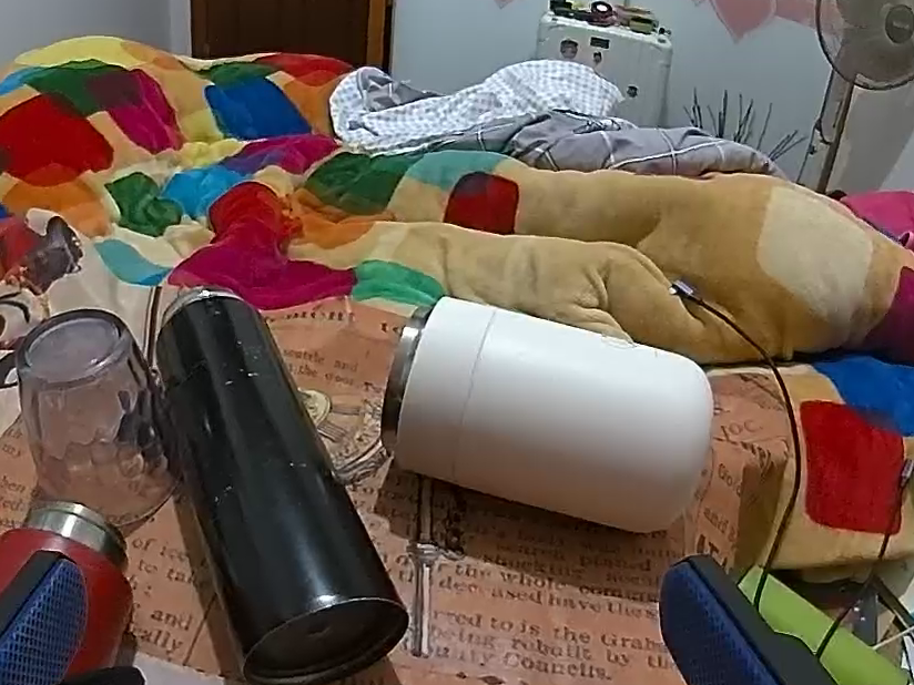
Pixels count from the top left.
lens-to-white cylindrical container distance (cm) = 27.1
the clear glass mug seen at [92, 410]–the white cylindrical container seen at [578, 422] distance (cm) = 20.3
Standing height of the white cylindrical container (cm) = 8.5
